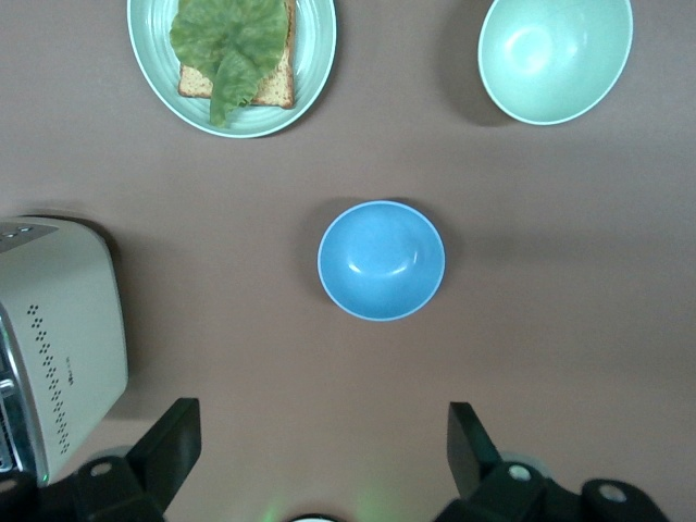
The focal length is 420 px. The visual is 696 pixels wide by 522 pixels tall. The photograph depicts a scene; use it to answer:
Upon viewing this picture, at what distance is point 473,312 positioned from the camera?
0.527 meters

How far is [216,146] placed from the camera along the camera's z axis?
1.519 ft

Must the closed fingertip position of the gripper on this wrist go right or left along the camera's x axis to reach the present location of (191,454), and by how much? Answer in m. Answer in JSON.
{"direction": "left", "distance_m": 0.045}

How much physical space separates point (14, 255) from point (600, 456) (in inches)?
29.83

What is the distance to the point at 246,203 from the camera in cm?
48.6

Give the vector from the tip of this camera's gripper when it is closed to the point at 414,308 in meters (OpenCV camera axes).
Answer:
(0.081, -0.015, 0.304)

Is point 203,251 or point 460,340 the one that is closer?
point 203,251

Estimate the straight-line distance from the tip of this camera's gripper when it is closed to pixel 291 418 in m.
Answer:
0.456

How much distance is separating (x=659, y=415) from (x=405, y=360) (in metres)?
0.363

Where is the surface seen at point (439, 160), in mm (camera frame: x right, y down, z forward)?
(98, -116, 465)

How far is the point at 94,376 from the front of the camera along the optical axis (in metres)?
0.466

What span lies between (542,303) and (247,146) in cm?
39.8

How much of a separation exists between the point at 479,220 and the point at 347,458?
387 millimetres

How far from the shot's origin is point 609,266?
50.2 centimetres

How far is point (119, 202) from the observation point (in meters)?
0.486

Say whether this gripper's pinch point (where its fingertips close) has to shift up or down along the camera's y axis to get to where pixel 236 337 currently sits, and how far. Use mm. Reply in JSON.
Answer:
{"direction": "down", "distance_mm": 31}

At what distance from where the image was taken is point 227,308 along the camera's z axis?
0.531m

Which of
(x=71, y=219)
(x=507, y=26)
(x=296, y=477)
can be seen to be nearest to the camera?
(x=507, y=26)

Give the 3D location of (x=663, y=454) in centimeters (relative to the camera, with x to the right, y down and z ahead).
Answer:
(44.6, 26.9, 59.7)

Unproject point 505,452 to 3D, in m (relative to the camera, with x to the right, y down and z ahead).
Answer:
(0.221, 0.270, 0.603)

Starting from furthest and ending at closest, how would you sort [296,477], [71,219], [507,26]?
[296,477]
[71,219]
[507,26]

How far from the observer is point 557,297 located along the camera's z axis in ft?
1.696

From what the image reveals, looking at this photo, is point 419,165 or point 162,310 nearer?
point 419,165

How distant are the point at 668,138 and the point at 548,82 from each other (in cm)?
15.3

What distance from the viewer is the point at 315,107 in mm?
448

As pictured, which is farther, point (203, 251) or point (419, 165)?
point (203, 251)

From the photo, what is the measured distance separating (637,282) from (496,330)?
17.7 cm
